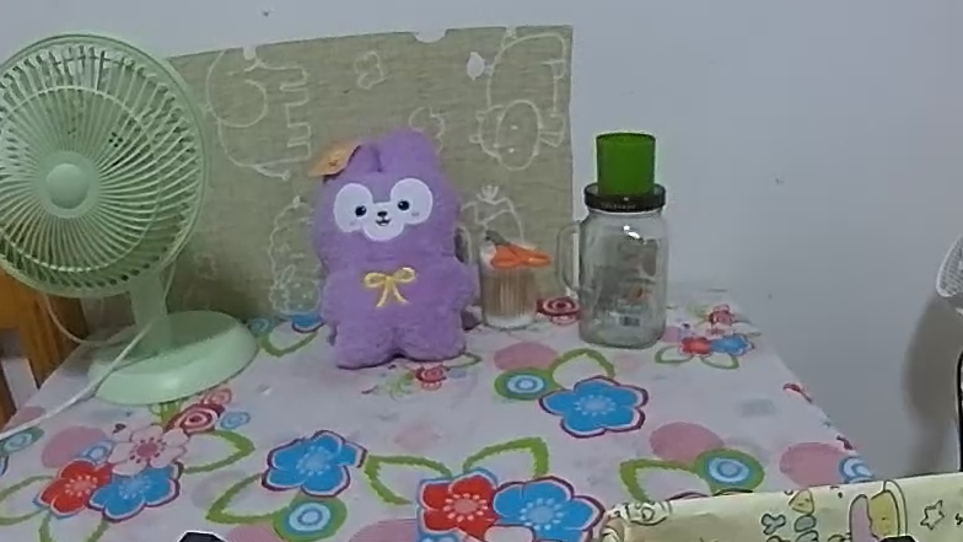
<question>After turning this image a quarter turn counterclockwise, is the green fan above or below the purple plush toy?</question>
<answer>below</answer>
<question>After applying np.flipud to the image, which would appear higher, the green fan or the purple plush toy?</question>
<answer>the purple plush toy</answer>
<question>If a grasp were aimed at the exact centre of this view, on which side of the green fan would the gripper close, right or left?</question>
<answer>right</answer>
